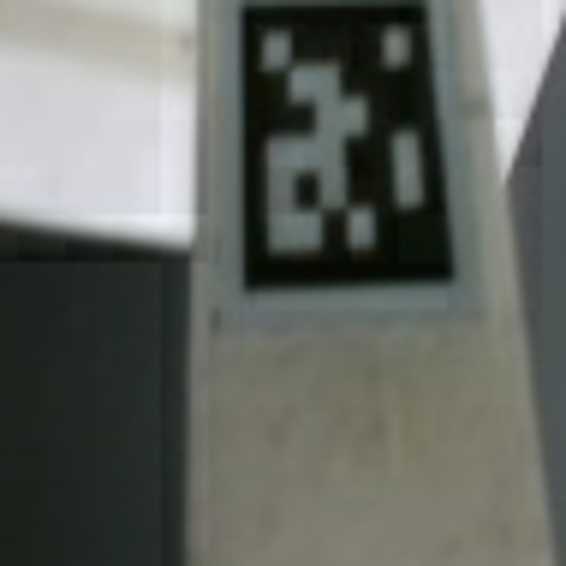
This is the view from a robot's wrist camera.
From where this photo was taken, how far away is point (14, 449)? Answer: 22.3 cm
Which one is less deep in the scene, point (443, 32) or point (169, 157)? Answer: Point (443, 32)
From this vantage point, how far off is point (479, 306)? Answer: 9.0 cm
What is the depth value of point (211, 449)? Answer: 8.5 cm
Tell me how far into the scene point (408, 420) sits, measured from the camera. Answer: 8.6 cm
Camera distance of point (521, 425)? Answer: 8.6 cm
